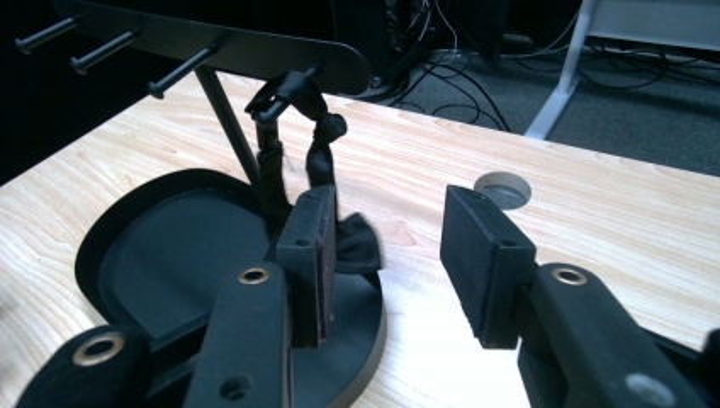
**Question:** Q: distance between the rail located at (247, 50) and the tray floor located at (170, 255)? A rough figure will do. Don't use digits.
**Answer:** twenty-three centimetres

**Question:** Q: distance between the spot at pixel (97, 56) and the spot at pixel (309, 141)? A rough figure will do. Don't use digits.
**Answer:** twenty-five centimetres

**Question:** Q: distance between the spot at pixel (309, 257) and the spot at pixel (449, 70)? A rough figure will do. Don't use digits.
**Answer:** one hundred eighty-three centimetres

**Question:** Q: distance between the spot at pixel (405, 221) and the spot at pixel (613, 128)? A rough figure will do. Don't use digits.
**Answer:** one hundred thirty-three centimetres

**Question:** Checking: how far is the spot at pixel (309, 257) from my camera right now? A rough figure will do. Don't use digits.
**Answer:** seven centimetres

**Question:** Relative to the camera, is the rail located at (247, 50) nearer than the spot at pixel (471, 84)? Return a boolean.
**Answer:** true

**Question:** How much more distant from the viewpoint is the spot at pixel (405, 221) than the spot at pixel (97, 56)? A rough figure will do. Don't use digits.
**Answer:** twelve centimetres

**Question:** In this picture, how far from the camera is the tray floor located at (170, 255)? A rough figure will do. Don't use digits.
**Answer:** thirty-four centimetres

